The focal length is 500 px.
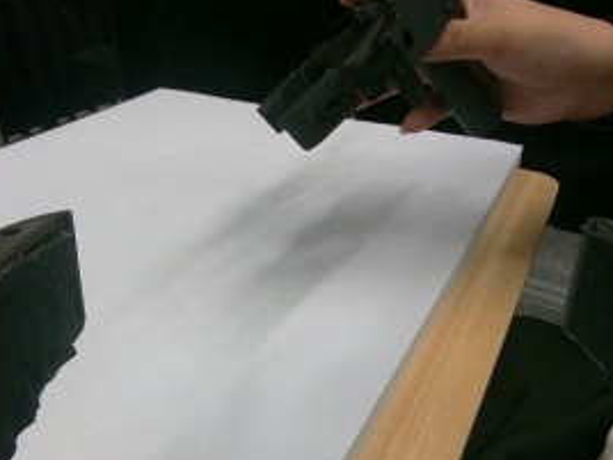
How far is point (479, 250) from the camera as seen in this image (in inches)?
15.49

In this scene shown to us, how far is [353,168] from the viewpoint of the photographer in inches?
19.11

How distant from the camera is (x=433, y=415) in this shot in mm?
267

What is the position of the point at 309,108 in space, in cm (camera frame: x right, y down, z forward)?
(0.1, -6.2, 25.3)

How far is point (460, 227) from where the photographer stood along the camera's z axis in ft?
1.287

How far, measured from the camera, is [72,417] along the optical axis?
9.45 inches

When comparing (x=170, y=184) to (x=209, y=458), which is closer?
(x=209, y=458)

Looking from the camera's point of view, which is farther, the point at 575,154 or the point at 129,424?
the point at 575,154

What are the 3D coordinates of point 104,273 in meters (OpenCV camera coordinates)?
(-0.142, 0.030, 0.339)

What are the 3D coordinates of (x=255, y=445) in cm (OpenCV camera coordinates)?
(-2.4, 9.9, 23.0)

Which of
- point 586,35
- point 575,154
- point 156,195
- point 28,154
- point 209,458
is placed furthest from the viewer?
point 28,154

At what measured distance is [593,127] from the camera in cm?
33.7

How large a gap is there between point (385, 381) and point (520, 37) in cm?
20.0

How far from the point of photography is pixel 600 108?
317 millimetres

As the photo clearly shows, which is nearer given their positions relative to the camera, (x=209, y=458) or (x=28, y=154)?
(x=209, y=458)

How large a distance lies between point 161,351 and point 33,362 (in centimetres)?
21.4

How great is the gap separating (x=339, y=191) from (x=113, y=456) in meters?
0.287

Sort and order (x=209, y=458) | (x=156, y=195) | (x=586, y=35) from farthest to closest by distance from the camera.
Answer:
(x=156, y=195) > (x=586, y=35) > (x=209, y=458)

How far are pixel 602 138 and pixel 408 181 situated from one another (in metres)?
0.157

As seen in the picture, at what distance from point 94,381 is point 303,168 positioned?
0.945 ft

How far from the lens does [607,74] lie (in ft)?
0.982

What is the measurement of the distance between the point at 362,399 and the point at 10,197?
36.7cm

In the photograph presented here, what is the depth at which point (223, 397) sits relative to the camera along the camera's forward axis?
0.253 metres
